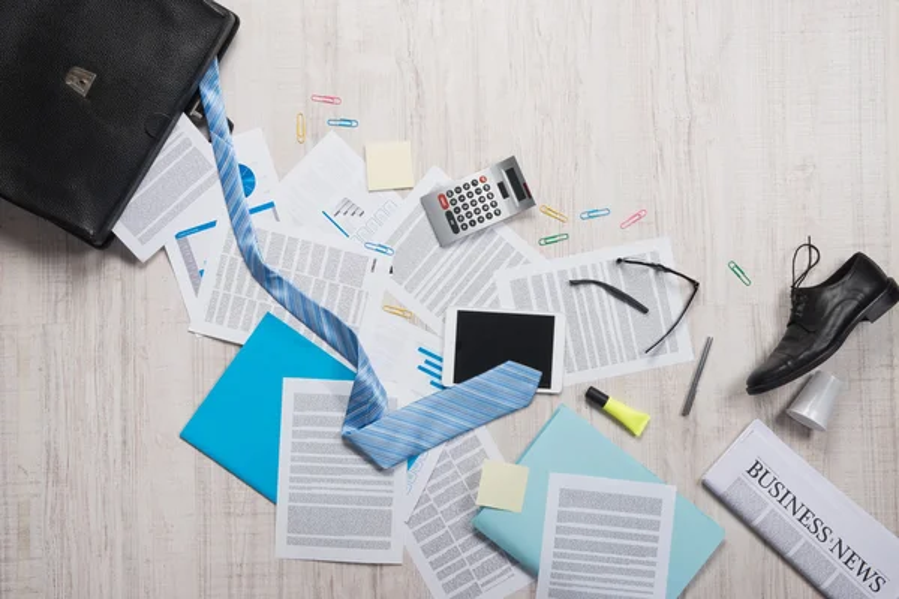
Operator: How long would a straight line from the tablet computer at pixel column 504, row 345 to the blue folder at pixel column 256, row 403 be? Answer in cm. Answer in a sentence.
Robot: As the crow flies, the tablet computer at pixel column 504, row 345 to the blue folder at pixel column 256, row 403 is 42 centimetres.
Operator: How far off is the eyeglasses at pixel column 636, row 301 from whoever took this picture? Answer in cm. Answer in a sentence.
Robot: The estimated depth of the eyeglasses at pixel column 636, row 301 from the camera is 199 centimetres.
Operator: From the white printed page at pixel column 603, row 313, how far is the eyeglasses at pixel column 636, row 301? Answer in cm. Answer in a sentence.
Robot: Measured point to point, the white printed page at pixel column 603, row 313 and the eyeglasses at pixel column 636, row 301 are 6 centimetres apart.
